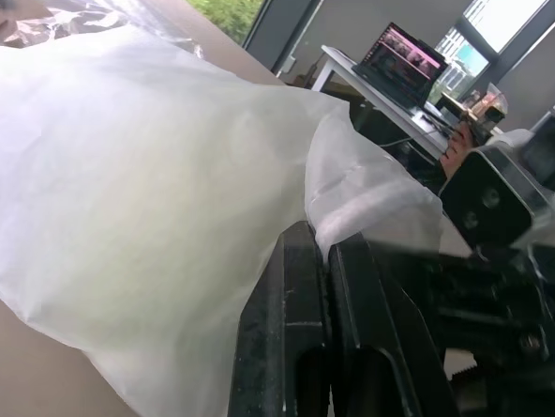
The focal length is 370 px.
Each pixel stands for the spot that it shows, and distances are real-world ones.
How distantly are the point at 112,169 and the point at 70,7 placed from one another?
269 millimetres

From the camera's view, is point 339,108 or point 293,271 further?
point 339,108

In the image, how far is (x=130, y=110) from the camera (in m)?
0.112

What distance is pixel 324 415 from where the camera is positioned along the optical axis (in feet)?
0.202

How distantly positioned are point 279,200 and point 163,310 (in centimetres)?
3.9

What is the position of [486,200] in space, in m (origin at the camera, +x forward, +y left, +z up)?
(0.135, -0.078, 0.003)

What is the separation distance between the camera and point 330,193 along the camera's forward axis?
0.085 m

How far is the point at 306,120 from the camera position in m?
0.114

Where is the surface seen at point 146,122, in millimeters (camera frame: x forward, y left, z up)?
(108, 38, 25)

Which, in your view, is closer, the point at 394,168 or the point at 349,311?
the point at 349,311

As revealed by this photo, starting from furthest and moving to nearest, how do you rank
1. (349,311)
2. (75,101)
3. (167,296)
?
1. (75,101)
2. (167,296)
3. (349,311)

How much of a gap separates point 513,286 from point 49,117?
149mm

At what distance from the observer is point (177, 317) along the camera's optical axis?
85 millimetres

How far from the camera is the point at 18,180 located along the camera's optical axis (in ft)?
0.362

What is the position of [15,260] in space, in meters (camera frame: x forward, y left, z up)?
(0.101, 0.072, -0.014)

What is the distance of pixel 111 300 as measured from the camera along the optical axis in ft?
0.287

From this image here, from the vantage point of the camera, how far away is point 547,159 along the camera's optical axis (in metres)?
0.120

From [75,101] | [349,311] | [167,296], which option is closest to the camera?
[349,311]

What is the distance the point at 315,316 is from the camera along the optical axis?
0.061m

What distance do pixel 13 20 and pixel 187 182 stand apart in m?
0.232

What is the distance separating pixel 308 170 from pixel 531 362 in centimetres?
7.8

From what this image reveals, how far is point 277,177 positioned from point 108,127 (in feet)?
0.177

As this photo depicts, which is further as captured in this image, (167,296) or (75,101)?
(75,101)
